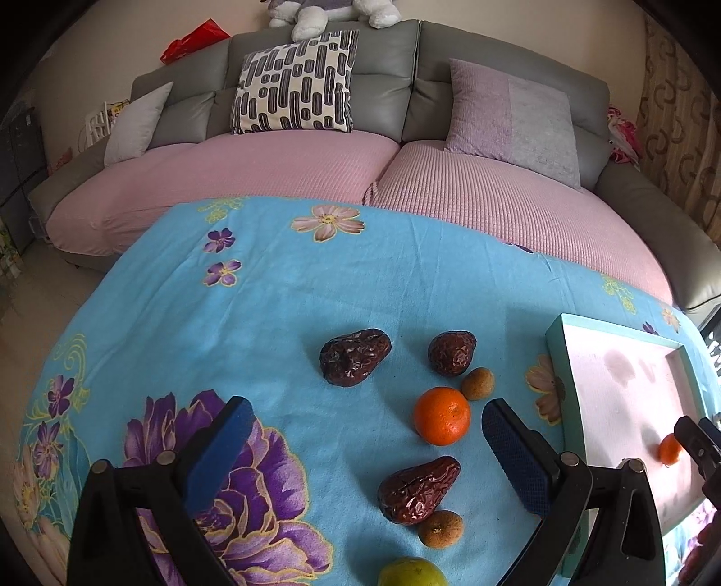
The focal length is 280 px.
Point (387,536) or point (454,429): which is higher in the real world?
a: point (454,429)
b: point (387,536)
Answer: a
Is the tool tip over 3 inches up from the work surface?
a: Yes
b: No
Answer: b
